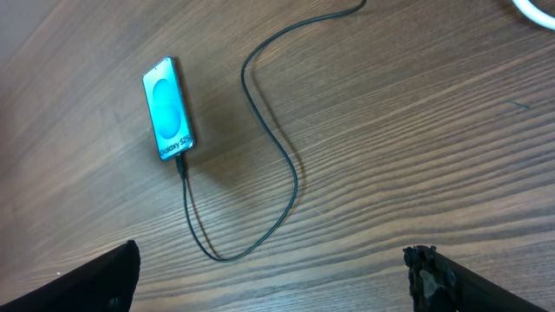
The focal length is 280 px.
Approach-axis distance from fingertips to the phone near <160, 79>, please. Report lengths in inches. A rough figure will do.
14
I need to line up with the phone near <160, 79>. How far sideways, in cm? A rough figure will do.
left: 17
